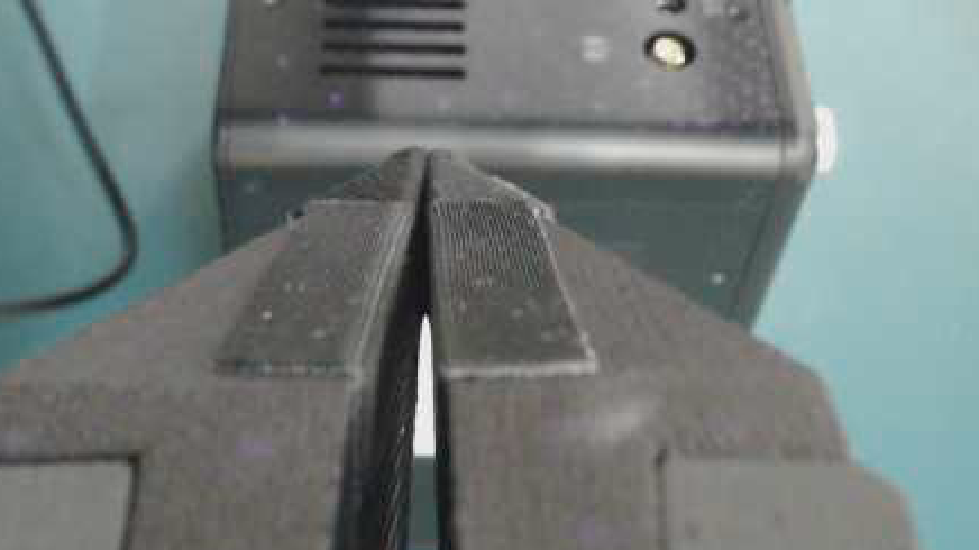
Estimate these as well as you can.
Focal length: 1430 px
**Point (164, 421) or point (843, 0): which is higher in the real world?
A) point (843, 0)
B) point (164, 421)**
B

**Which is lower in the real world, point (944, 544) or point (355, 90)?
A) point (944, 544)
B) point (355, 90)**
A

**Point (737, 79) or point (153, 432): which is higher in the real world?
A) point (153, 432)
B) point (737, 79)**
A

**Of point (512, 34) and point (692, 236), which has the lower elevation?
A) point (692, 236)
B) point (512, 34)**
A

